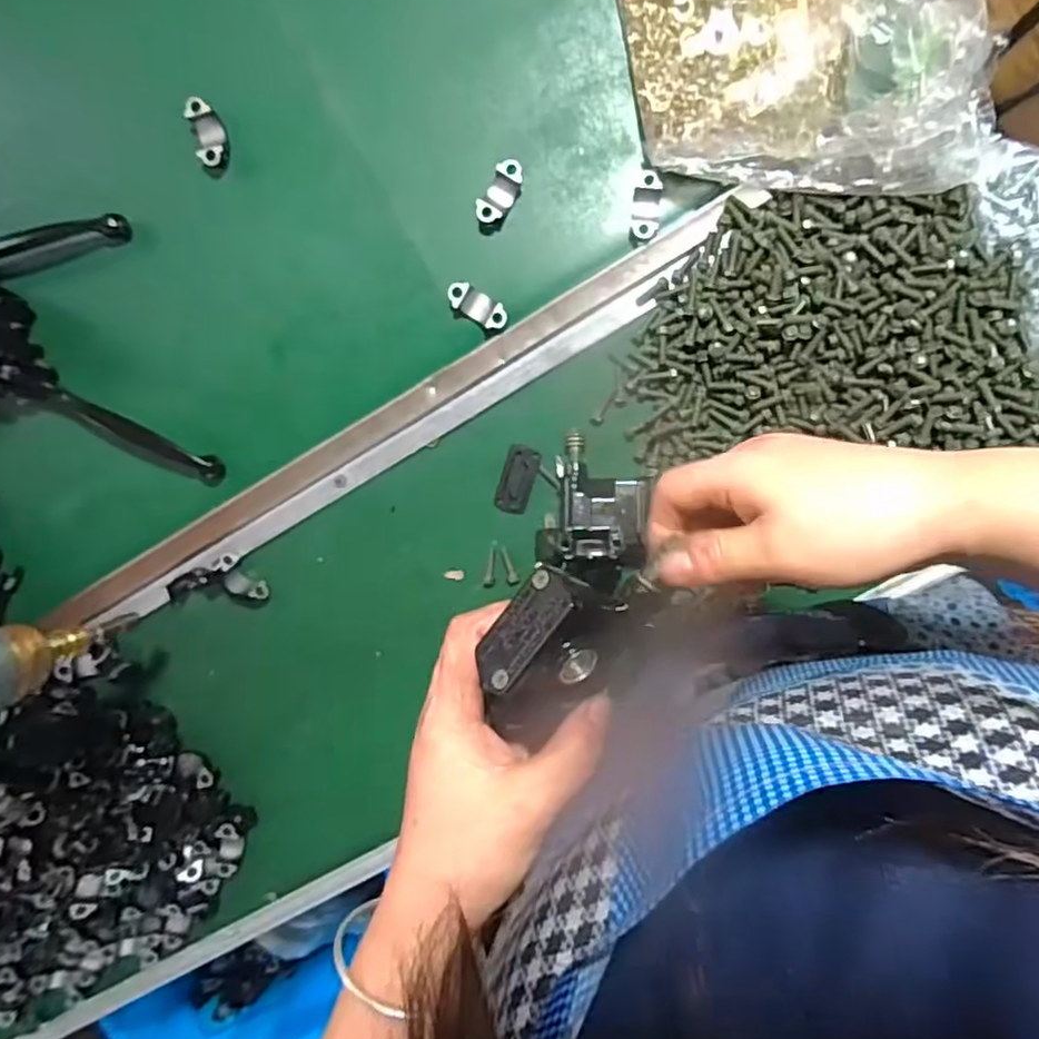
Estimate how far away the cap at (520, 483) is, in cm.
50.4
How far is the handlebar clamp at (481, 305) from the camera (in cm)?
48.1
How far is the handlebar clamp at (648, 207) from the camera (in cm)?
46.9
